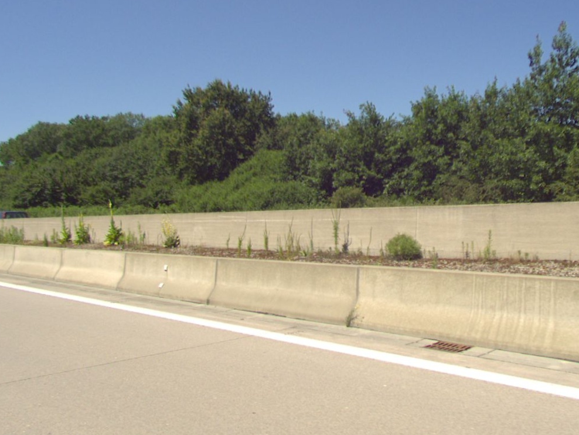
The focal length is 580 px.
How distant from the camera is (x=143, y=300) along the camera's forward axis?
468 inches

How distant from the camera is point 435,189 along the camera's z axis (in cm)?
3815

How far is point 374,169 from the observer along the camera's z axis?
4459 cm

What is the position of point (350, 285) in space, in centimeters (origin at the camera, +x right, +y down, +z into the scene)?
(89, 94, 839)

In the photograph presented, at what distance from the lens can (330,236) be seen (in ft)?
39.1

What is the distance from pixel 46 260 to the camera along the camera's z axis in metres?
16.8

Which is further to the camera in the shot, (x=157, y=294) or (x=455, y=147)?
(x=455, y=147)

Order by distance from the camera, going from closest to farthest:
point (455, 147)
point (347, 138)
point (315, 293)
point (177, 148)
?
point (315, 293), point (455, 147), point (347, 138), point (177, 148)

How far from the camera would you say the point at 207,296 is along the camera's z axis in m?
10.9

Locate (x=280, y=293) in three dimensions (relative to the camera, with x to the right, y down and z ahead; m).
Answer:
(-0.13, 1.18, 9.49)

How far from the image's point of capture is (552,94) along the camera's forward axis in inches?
1219

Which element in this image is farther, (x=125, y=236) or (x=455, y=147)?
(x=455, y=147)

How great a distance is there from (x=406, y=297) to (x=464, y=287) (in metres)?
0.88

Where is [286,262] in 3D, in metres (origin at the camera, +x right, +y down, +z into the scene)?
(-0.03, 0.84, 11.46)

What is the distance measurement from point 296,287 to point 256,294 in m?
0.92

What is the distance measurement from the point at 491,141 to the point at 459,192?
4225 mm

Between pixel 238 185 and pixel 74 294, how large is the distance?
1644 inches

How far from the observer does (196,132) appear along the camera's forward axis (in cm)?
6826

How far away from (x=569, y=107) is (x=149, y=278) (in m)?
28.4

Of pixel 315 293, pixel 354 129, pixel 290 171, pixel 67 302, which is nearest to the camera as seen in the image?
pixel 315 293

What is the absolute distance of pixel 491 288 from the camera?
21.9 ft

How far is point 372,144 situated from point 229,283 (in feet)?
119

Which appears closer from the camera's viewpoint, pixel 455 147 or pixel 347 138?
pixel 455 147
